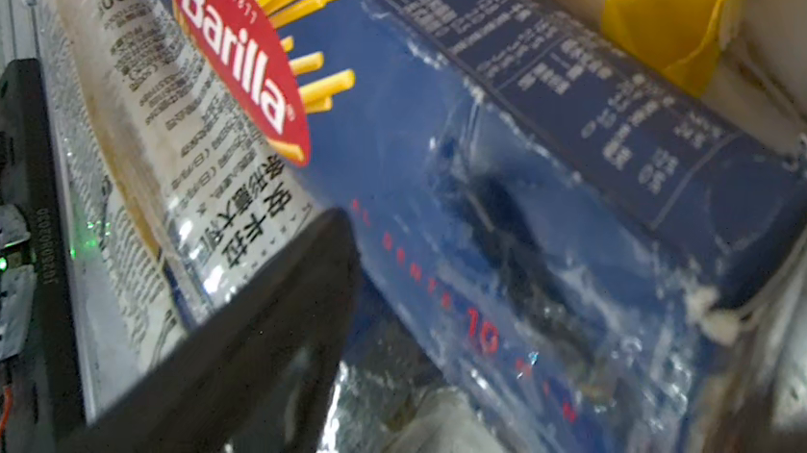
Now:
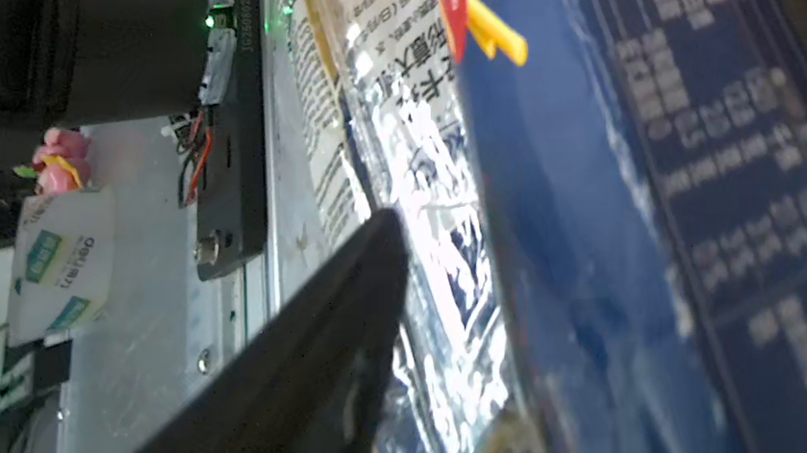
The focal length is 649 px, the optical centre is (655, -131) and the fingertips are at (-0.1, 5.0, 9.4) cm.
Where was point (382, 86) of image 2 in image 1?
[207, 242]
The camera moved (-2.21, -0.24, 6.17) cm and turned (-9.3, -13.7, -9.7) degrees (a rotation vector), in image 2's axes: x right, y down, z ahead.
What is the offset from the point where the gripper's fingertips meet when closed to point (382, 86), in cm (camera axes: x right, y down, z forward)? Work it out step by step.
Same point in image 1: (207, 242)
Lens distortion: small, but non-square pixels can throw off triangulation
Depth by eye ≈ 15.9 cm
Right of the camera ≈ -6.7 cm
Down from the camera ≈ 5.0 cm
From the fingertips = (right, down, depth) - fingertips = (-6.7, 5.0, 15.9) - (-0.1, 5.0, 9.4) = (-6.6, 0.0, 6.5) cm
Between the fingers? no
